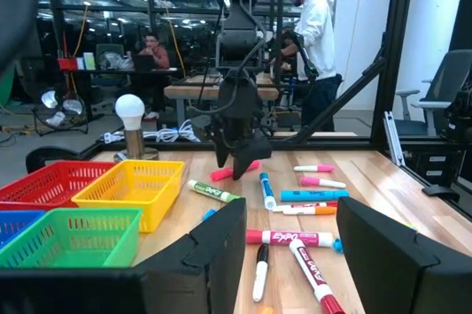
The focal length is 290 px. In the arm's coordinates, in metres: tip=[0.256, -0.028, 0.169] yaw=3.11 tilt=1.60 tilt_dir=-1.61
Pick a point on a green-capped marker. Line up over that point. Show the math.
Green-capped marker: pixel (212, 191)
Spot straight below the gripper: below the picture
Offset right in the picture: about -0.112 m
Offset up in the picture: about 0.363 m
Picture right, in the arm's axes = (cos(yaw), sin(yaw)) = (cos(3.11), sin(3.11)) = (-1.000, 0.032)
Picture up, in the arm's axes = (-sin(yaw), cos(yaw)) = (-0.032, -1.000)
Move = offset right * picture right + offset up * picture up = -0.112 * (-1.000, 0.032) + 0.363 * (-0.032, -1.000) = (0.100, -0.367) m
New position = tip + move = (0.256, -0.028) + (0.100, -0.367) = (0.356, -0.395) m
Length of the move = sqrt(0.100^2 + (-0.367)^2) = 0.380 m
Lined up to begin with (within 0.02 m)? 0.380 >= 0.02, so no
